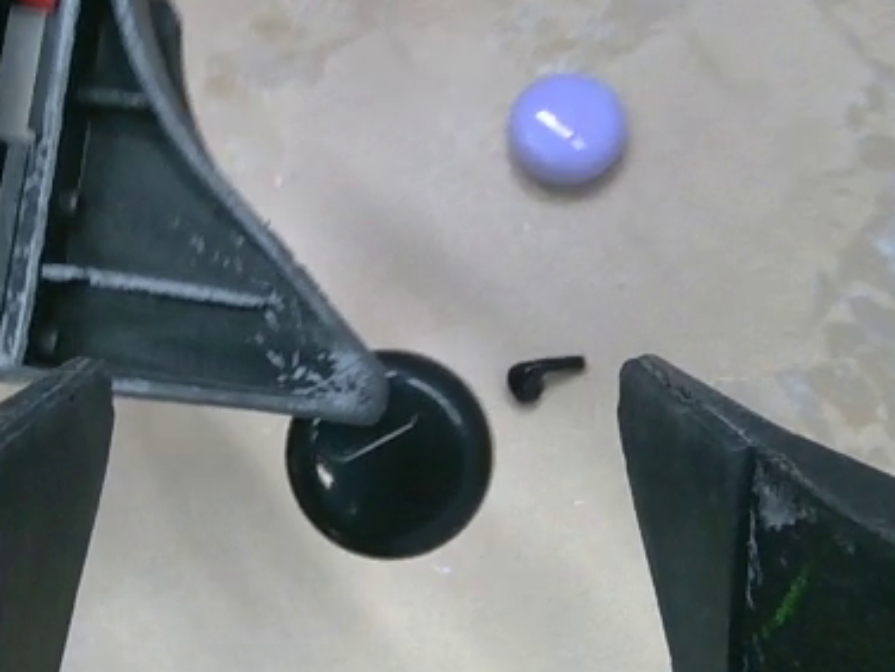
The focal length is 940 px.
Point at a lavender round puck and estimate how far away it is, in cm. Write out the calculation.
Pixel: (570, 134)
Opposite edges: (509, 130), (625, 130)
Apparent size = 625 - 509 = 116 px
Actual size: about 4.8 cm
Distance = focal length * actual size / apparent size = 940 * 4.8 / 116 = 38.9 cm
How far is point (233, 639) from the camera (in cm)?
36.4
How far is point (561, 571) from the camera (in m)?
0.355
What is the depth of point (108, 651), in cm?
37.0
